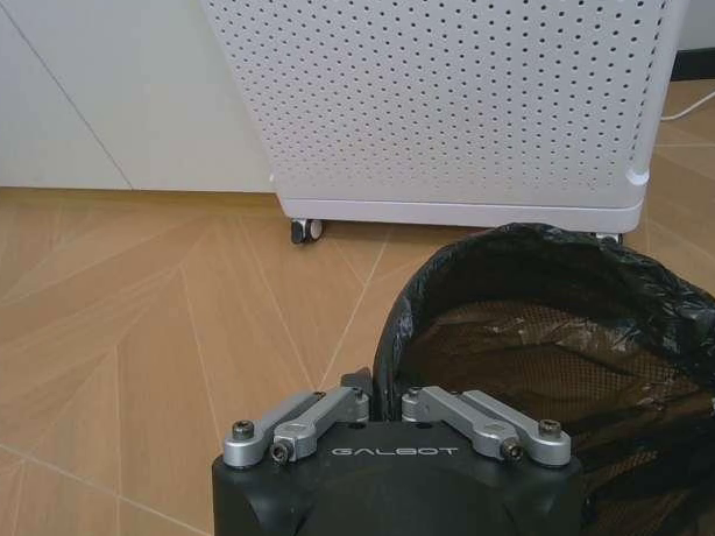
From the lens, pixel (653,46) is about 45.7 cm away.
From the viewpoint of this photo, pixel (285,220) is 92.4 cm away.
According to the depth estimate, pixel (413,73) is 55.7 cm from the camera.
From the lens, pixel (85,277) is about 96.5 cm away.
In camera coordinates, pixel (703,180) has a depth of 73.3 cm.
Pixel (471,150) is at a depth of 60.7 cm.
